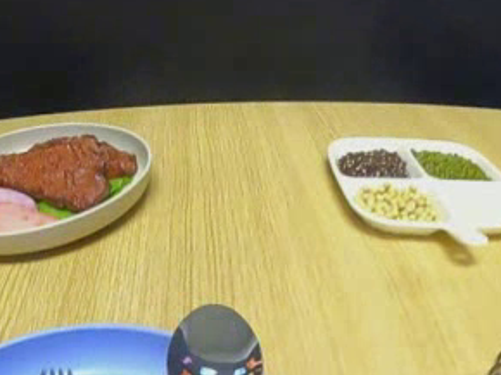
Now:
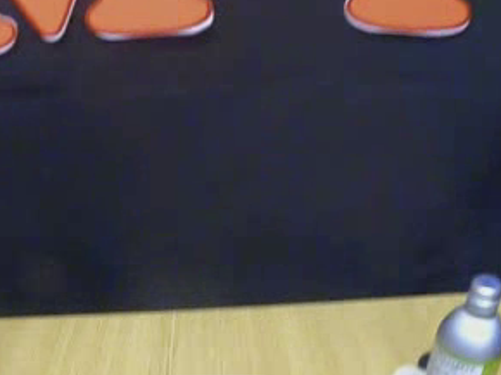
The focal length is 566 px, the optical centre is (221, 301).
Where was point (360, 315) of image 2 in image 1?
[497, 116]
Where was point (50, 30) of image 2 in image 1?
out of view
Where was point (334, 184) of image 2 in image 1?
[463, 3]
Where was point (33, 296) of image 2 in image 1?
[130, 109]
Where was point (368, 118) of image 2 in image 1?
out of view
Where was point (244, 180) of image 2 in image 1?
out of view
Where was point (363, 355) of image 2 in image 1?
out of view
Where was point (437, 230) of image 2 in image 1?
out of view
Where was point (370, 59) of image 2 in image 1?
out of view
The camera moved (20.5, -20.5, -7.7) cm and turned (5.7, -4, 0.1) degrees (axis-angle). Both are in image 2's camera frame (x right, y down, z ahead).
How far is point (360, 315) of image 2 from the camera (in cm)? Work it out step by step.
Match in image 1: (497, 116)
Lens distortion: too large to triangulate
Depth ≈ 66.5 cm
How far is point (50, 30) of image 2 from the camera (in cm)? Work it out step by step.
Match in image 1: out of view, so can't triangulate
Depth ≈ 55.0 cm
